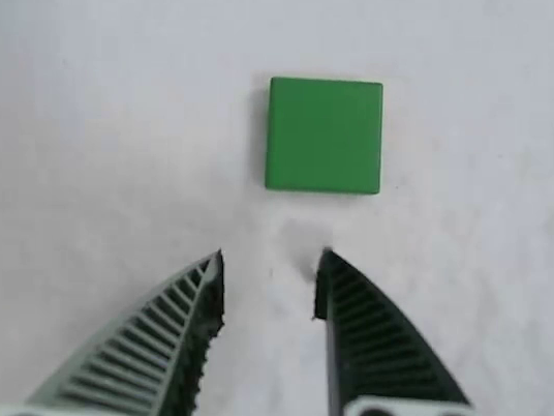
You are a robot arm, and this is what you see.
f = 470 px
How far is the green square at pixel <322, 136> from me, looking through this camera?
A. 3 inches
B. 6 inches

B

